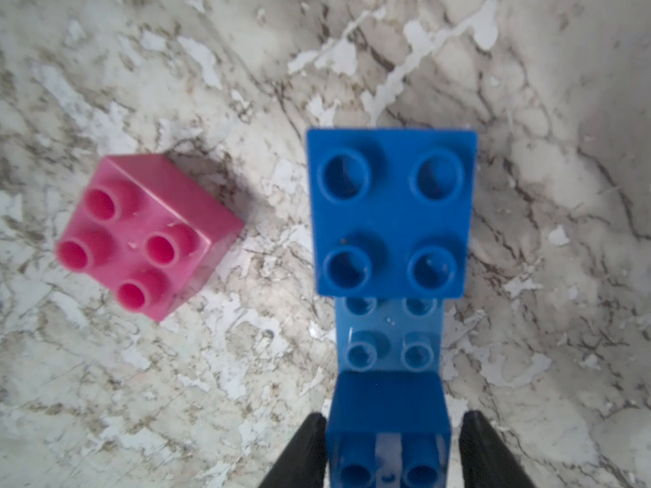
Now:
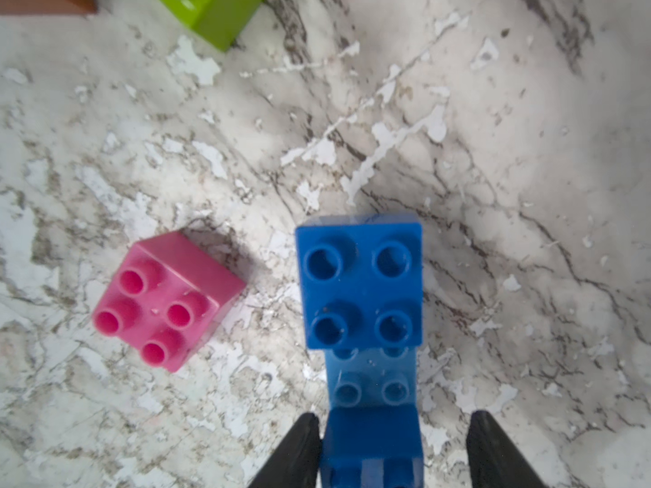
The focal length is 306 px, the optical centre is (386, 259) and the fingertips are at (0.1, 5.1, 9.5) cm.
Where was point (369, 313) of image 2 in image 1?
[400, 249]
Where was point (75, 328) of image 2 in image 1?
[45, 269]
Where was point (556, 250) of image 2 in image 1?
[616, 198]
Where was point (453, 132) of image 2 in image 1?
[506, 37]
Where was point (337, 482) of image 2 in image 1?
[348, 456]
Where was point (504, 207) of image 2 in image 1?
[560, 141]
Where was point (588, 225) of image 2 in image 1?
out of view
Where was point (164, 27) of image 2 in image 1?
out of view
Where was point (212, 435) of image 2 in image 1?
[206, 396]
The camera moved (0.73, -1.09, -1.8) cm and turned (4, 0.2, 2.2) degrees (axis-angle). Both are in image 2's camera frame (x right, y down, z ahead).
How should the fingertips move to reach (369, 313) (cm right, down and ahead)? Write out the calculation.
Same point in image 1: (400, 249)
Lens distortion: small, but non-square pixels can throw off triangulation
Depth ≈ 8.3 cm
Right of the camera = (x − centre x) × depth ÷ focal length = (369 − 386) × 8.3 ÷ 306 = -0.5 cm
Down from the camera = (y − centre y) × depth ÷ focal length = (313 − 259) × 8.3 ÷ 306 = 1.5 cm
From the fingertips = (right, down, depth) − fingertips = (-0.5, 1.5, 8.3) − (0.1, 5.1, 9.5) = (-0.6, -3.6, -1.2) cm
Would the fingertips close on that exact spot? no
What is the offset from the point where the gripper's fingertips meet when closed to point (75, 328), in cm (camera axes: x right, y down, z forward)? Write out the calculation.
Same point in image 1: (45, 269)
Lens distortion: small
Corrected for the turn = (45, 269) rotated by (-4, -0.2, -2.2) degrees = (42, 304)
Shift in x = 42 − 75 = -33 px
Pixels from centre = 42 − 386 = -344 px
Depth = (focal length × move right − pixels from centre × move ahead) ÷ shift = (306 × 0.73 − (-344) × (-1.8)) ÷ (-33) = (223.38 − 619.2) ÷ (-33) = -395.82 ÷ (-33) = 12.0 cm
Right of the camera = (x − centre x) × depth ÷ focal length = (75 − 386) × 12.0 ÷ 306 = -12.2 cm
Down from the camera = (y − centre y) × depth ÷ focal length = (328 − 259) × 12.0 ÷ 306 = 2.7 cm
From the fingertips = (right, down, depth) − fingertips = (-12.2, 2.7, 12.0) − (0.1, 5.1, 9.5) = (-12.3, -2.4, 2.5) cm
Would the fingertips close on that exact spot? no
